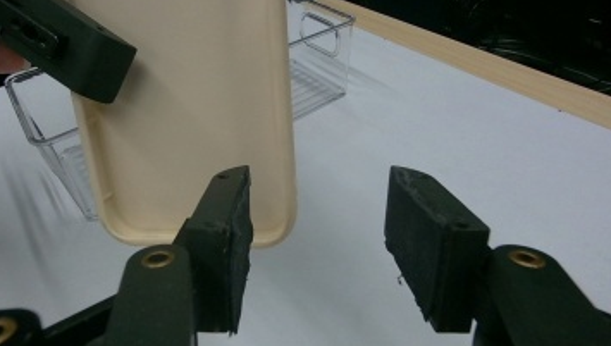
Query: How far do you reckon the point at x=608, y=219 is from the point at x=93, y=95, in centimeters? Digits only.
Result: 30.6
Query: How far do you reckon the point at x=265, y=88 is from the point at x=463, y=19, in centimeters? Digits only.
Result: 183.6
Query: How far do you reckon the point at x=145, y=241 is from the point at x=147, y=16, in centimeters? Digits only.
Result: 8.9
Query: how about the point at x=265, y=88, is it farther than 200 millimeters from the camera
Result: no
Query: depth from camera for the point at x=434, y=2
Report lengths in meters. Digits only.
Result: 1.488
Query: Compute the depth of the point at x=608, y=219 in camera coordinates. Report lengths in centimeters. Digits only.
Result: 25.4
